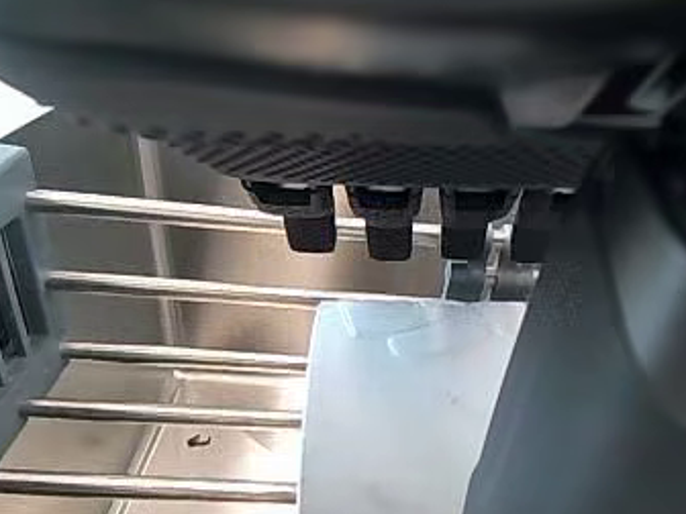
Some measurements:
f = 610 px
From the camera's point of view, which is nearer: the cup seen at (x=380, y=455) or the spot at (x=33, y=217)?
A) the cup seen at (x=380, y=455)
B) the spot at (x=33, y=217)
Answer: A
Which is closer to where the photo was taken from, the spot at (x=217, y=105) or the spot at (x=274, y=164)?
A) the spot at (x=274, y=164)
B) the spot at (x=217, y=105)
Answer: B
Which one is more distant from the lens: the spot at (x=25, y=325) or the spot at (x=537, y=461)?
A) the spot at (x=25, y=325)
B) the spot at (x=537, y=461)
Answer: A
